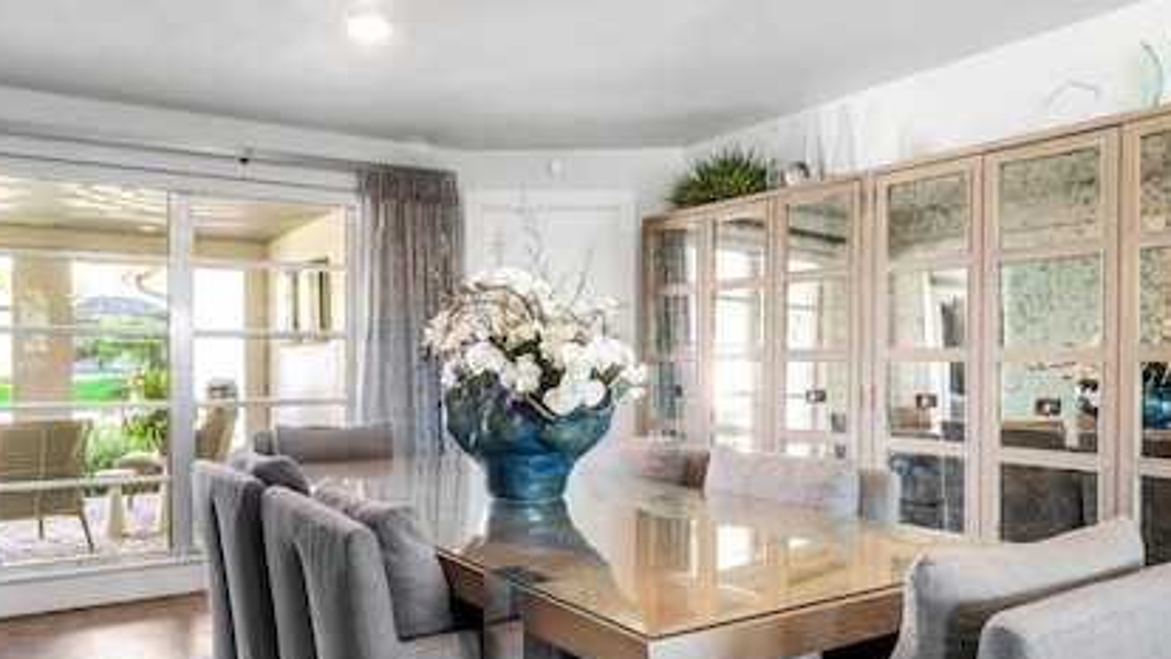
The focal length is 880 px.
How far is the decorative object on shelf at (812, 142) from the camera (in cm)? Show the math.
Edge pixels: (807, 113), (818, 180)
Actual size ≈ 33.6 cm
Apparent size = √((818 − 807)² + (180 − 113)²) = 68 px
Distance from the camera = focal length × actual size / apparent size = 880 × 33.6 / 68 = 434.8 cm
